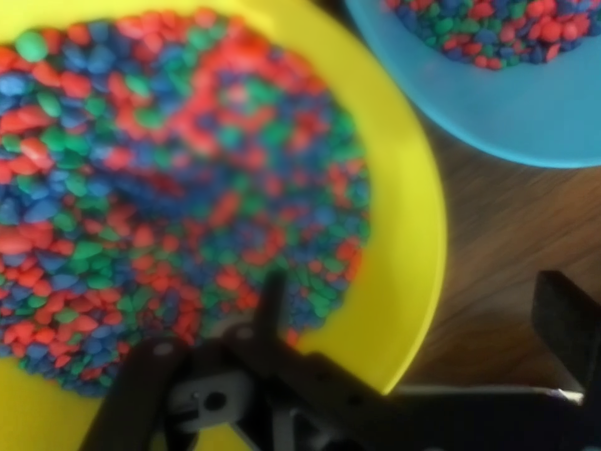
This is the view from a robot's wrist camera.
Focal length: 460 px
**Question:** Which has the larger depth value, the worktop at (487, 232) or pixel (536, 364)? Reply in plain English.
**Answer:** As for the worktop at (487, 232) and pixel (536, 364), the farther away is pixel (536, 364).

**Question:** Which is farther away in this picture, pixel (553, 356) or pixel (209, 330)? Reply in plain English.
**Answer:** Seen from the camera, of pixel (553, 356) and pixel (209, 330) the further one is pixel (553, 356).

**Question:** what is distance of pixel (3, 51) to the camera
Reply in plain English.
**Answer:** The distance between the lens and pixel (3, 51) is 17.0 cm.

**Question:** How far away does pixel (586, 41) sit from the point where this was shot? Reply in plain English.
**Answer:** The z-distance from the camera to pixel (586, 41) is 19.1 cm.

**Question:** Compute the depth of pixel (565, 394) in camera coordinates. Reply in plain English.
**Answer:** Pixel (565, 394) lies at roughly 27.3 cm from the camera.

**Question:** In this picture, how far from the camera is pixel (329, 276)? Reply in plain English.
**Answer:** Pixel (329, 276) lies at roughly 21.6 cm from the camera.

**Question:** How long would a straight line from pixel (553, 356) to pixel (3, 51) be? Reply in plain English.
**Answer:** The distance from pixel (553, 356) to pixel (3, 51) is 30.5 cm.

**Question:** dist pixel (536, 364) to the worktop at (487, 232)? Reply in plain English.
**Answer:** The actual distance between pixel (536, 364) and the worktop at (487, 232) is close to 10.0 cm.

